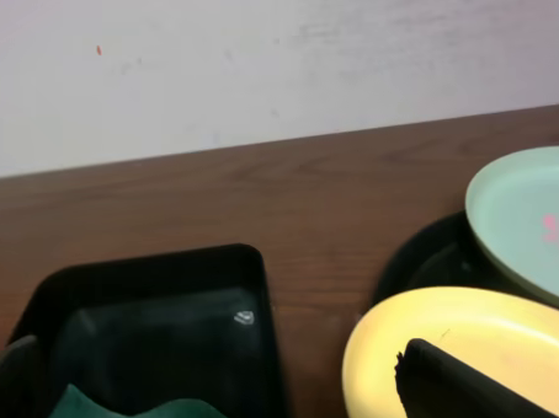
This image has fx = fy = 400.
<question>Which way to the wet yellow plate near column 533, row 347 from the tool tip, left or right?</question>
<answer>right</answer>
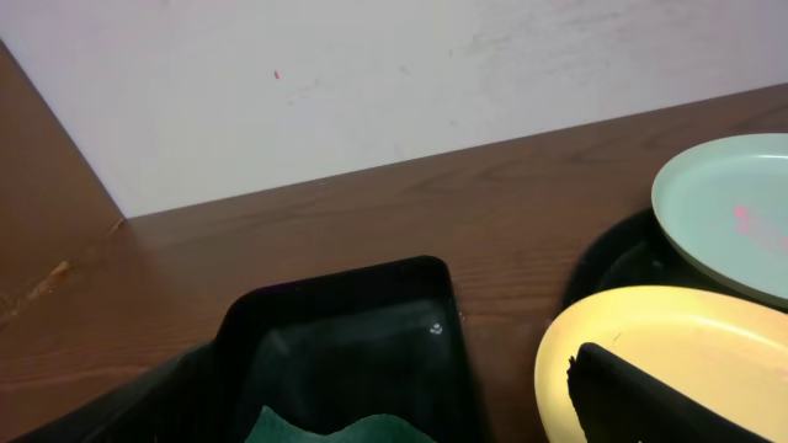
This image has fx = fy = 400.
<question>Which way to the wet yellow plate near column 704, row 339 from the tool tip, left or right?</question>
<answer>right</answer>
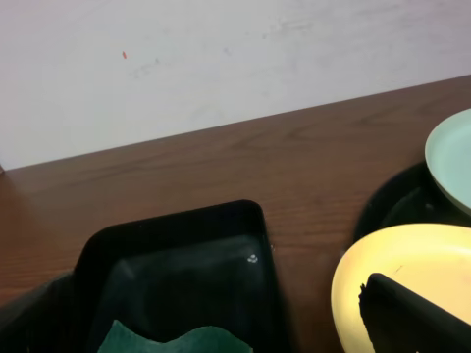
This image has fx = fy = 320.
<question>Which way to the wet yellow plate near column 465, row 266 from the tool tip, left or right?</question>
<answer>right</answer>
